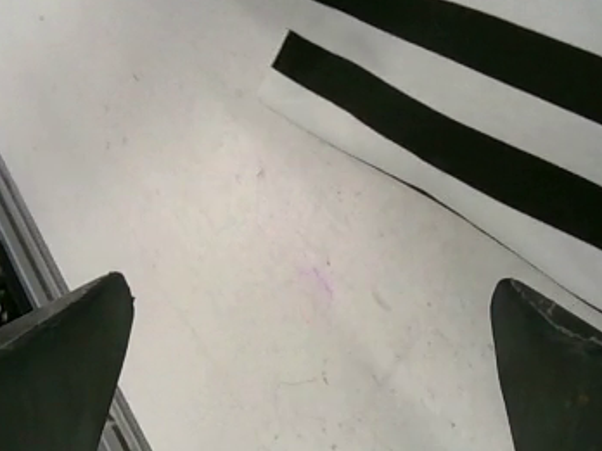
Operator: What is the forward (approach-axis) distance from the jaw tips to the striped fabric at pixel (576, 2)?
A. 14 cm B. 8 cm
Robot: A. 14 cm
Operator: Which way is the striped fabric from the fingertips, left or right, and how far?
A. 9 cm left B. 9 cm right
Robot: B. 9 cm right
